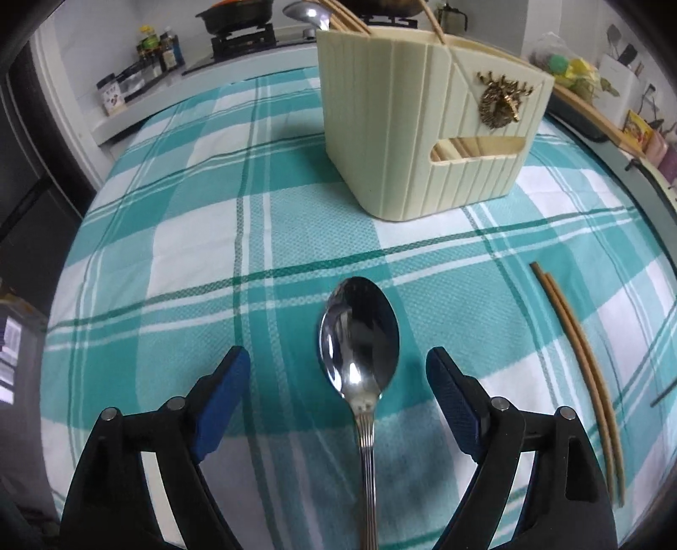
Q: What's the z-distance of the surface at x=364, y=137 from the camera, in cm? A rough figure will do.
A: Approx. 14 centimeters
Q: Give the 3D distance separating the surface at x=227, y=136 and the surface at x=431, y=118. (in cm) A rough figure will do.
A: Approx. 26 centimeters
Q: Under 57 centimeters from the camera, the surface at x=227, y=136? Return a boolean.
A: True
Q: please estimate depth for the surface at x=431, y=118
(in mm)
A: Approx. 110 millimeters
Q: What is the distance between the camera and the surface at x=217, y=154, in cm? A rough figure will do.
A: Approx. 24 centimeters
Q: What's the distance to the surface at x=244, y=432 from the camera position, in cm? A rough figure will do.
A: Approx. 11 centimeters
